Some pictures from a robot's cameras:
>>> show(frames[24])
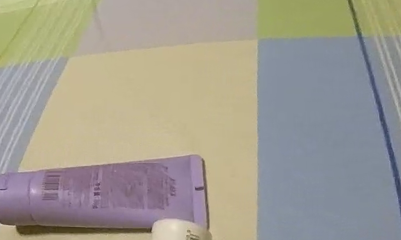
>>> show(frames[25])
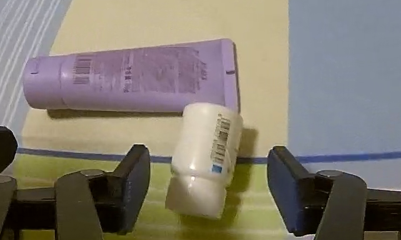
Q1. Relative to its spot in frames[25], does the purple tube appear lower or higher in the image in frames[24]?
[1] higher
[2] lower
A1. [2] lower

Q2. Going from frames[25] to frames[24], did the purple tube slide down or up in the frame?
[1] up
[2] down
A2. [2] down

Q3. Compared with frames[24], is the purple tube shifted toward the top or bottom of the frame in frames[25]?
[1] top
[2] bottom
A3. [1] top

